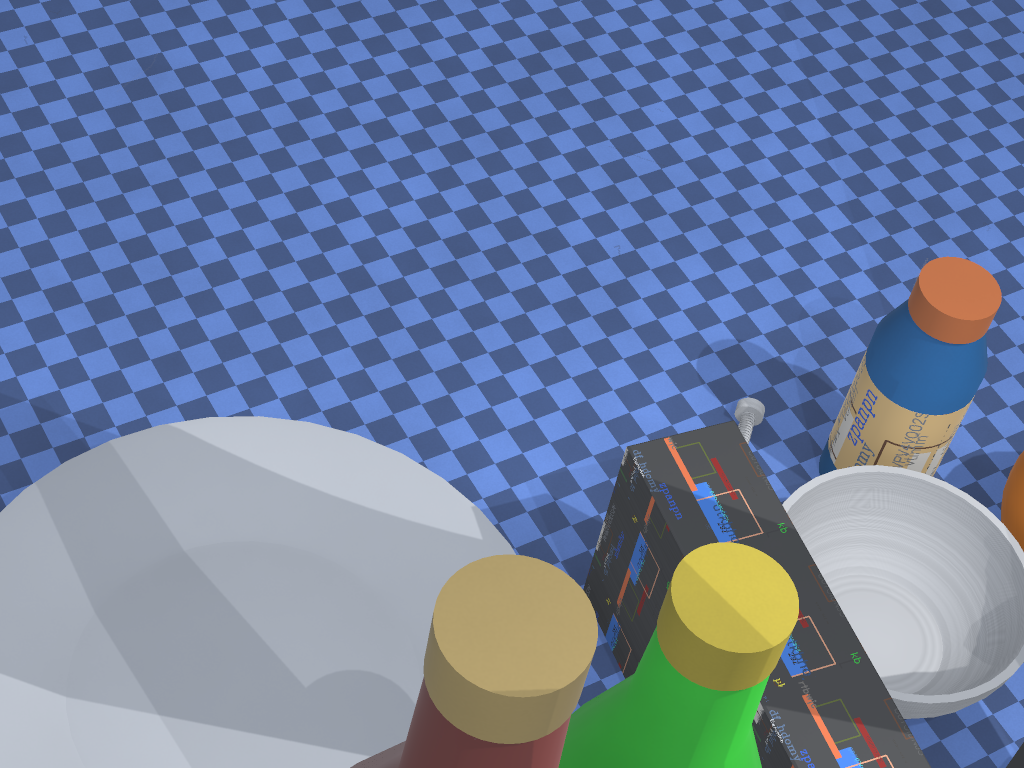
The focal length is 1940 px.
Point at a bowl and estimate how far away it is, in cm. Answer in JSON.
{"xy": [918, 582], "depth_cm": 73.1}
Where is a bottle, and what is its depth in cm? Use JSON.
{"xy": [918, 373], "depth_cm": 69.4}
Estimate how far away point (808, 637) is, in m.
0.61
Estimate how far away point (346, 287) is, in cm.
79.5
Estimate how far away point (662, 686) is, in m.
0.46
